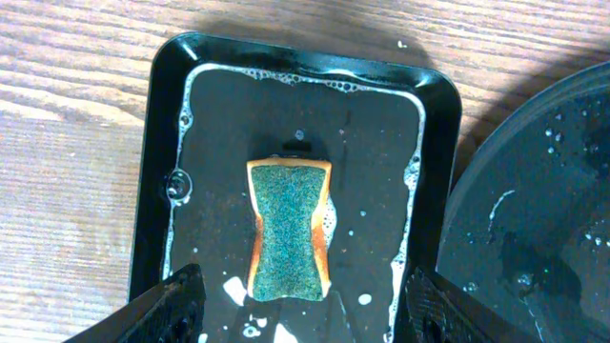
Seen from the wrist camera, is moving the small rectangular tray located at x=163, y=143 toward the sponge a move to the right or to the left?
Right
Relative to where the small rectangular tray located at x=163, y=143 is in the frame, is the sponge up or down?
Down
From this view, does the sponge appear wider than 6 centimeters?
No
